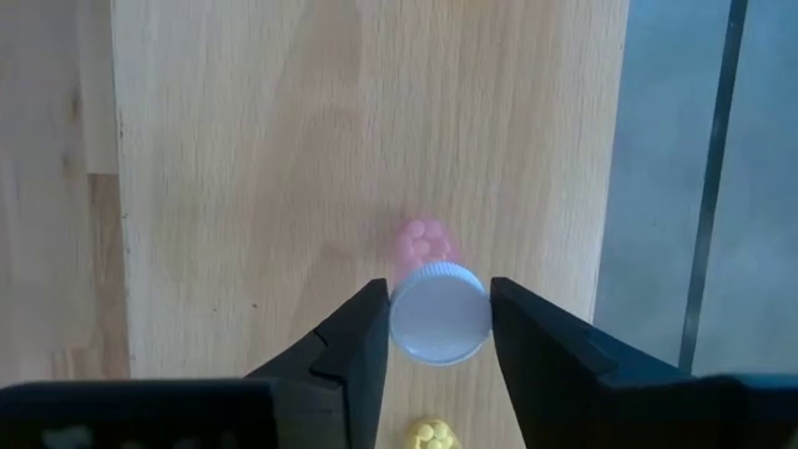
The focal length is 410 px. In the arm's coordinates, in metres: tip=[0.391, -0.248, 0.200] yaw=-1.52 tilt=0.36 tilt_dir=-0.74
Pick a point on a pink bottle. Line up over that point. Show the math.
Pink bottle: pixel (429, 306)
Going straight down, the gripper lands at: (446, 293)
Offset right in the picture ≈ -0.007 m
Offset up in the picture ≈ -0.001 m
Picture right, in the arm's axes = (cos(yaw), sin(yaw)) = (cos(-1.52), sin(-1.52)) = (0.051, -0.999)
Picture up, in the arm's axes = (-sin(yaw), cos(yaw)) = (0.999, 0.051)
Move = offset right * picture right + offset up * picture up = -0.007 * (0.051, -0.999) + (-0.001) * (0.999, 0.051) = (-0.001, 0.007) m
New position = tip + move = (0.391, -0.248) + (-0.001, 0.007) = (0.390, -0.241) m
Distance to move = sqrt((-0.001)^2 + 0.007^2) = 0.007 m
Lined up already (within 0.02 m)? 0.007 < 0.02, so yes
